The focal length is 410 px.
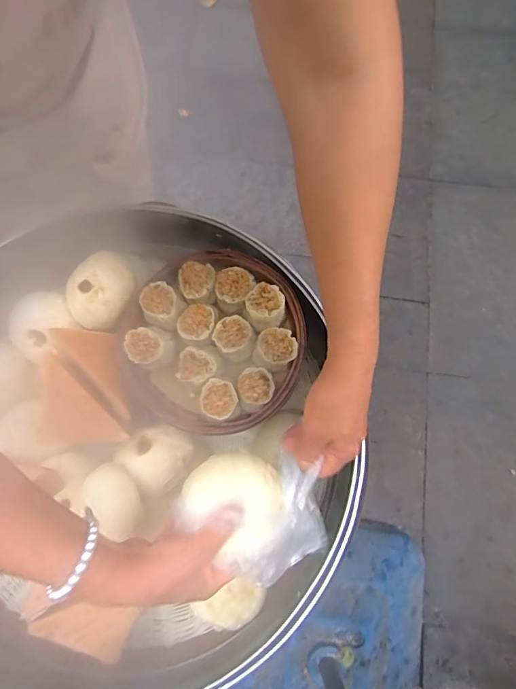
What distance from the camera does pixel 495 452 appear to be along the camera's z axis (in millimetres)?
1080

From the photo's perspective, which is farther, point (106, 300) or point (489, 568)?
point (489, 568)

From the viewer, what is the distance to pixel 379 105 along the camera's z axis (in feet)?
0.82

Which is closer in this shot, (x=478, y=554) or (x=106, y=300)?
(x=106, y=300)

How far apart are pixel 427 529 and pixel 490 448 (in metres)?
0.28

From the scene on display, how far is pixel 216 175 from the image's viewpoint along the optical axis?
4.506 feet

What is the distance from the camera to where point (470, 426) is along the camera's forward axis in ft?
3.58

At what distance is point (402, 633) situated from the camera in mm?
815

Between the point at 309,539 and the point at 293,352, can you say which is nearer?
the point at 309,539

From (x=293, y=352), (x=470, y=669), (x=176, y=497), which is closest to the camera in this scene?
(x=293, y=352)

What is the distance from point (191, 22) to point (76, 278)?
51.39 inches

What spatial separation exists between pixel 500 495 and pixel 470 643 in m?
0.35

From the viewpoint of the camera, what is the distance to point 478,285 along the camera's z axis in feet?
3.94

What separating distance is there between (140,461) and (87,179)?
393mm

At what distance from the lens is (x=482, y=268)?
3.984 feet

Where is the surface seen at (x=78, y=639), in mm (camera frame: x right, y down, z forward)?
(-184, 302, 420)

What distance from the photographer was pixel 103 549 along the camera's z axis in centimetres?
32.2

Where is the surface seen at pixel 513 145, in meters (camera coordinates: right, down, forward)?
(0.815, -0.633, 1.307)

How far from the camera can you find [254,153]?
1.34m

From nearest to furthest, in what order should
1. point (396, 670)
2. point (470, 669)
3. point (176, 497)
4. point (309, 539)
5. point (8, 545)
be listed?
1. point (8, 545)
2. point (309, 539)
3. point (176, 497)
4. point (396, 670)
5. point (470, 669)

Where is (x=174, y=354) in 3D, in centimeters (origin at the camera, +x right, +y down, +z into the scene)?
(-9.3, 1.1, 45.5)

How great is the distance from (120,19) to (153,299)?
331mm

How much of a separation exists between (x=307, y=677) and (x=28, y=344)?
73.6cm
